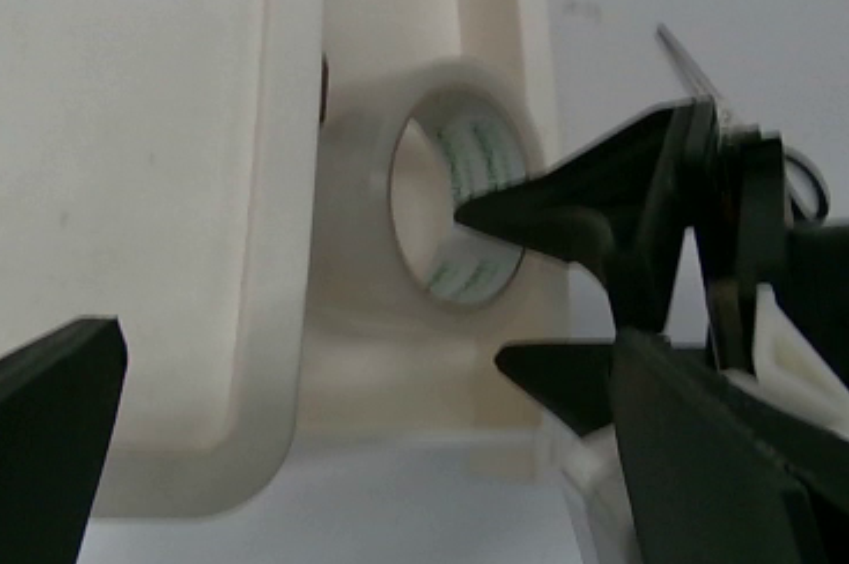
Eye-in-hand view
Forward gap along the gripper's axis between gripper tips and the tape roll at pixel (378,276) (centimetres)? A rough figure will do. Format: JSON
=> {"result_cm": 10}
